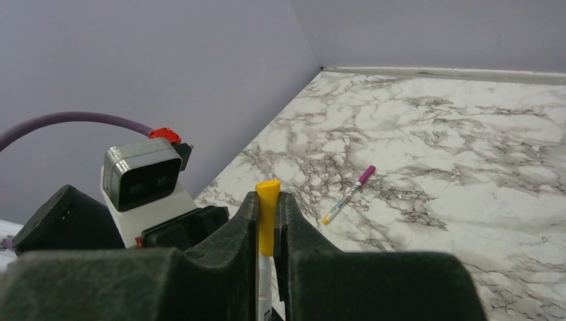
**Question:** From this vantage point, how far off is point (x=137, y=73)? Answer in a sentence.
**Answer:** Point (x=137, y=73) sits about 63.8cm away.

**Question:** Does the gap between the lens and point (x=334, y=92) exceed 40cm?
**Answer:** Yes.

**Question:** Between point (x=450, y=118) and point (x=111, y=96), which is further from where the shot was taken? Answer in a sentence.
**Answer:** That would be point (x=111, y=96).

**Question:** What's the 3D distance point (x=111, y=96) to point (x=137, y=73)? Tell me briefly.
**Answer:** Just about 7.5cm.

